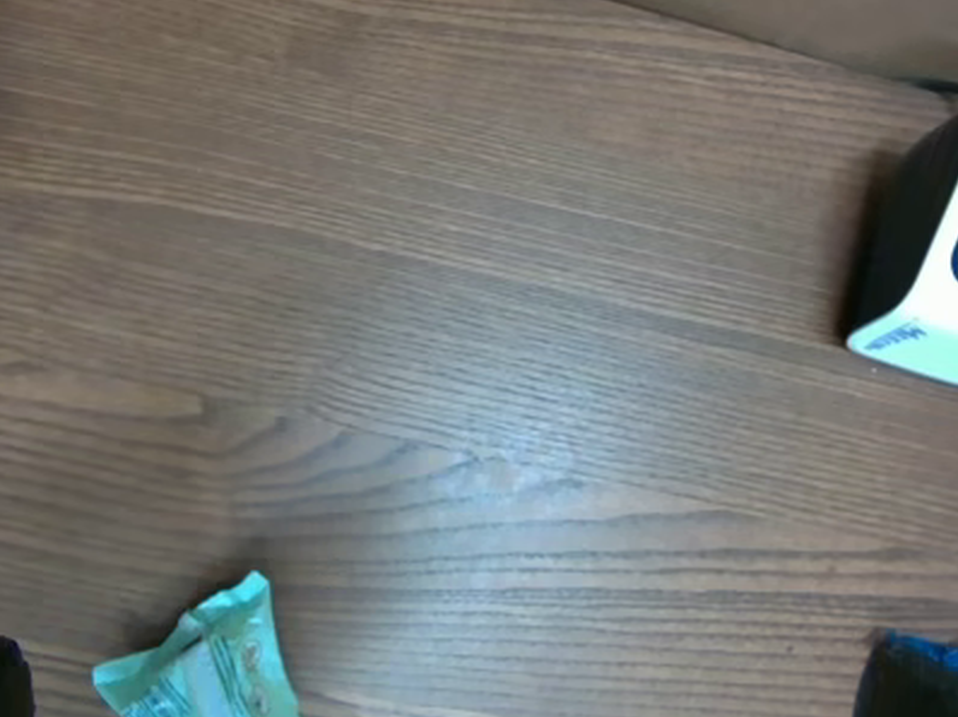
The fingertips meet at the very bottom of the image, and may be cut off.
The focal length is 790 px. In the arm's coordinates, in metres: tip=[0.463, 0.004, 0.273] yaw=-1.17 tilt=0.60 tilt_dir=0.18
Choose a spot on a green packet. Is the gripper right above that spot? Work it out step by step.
Green packet: pixel (200, 694)
Going straight down, the gripper lands at: (341, 555)
Offset right in the image ~ -0.056 m
Offset up in the image ~ -0.053 m
Image right, in the arm's axes = (cos(yaw), sin(yaw)) = (cos(-1.17), sin(-1.17)) = (0.390, -0.921)
Image up, in the arm's axes = (-sin(yaw), cos(yaw)) = (0.921, 0.390)
Move = offset right * image right + offset up * image up = -0.056 * (0.390, -0.921) + (-0.053) * (0.921, 0.390) = (-0.071, 0.031) m
Target = tip + move = (0.463, 0.004) + (-0.071, 0.031) = (0.392, 0.035) m
Length of the move = sqrt((-0.071)**2 + 0.031**2) = 0.077 m
Lined up (within 0.02 m)? 0.077 >= 0.02, so no
